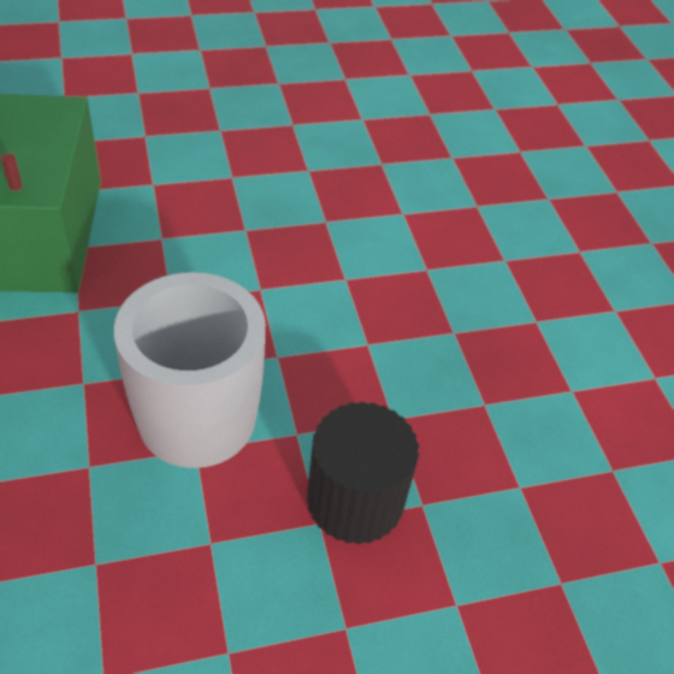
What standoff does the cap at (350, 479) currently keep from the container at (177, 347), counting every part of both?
22 millimeters.

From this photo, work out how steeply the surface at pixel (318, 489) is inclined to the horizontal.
89 deg.

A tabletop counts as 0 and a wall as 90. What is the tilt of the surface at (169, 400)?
89 deg.

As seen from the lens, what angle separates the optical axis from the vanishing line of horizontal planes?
49 deg.

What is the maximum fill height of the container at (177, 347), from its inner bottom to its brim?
43 millimeters.

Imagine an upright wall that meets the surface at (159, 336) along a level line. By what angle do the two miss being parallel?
2 deg.

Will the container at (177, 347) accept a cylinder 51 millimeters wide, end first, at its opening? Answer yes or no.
No.

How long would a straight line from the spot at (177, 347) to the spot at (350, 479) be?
75 millimeters.

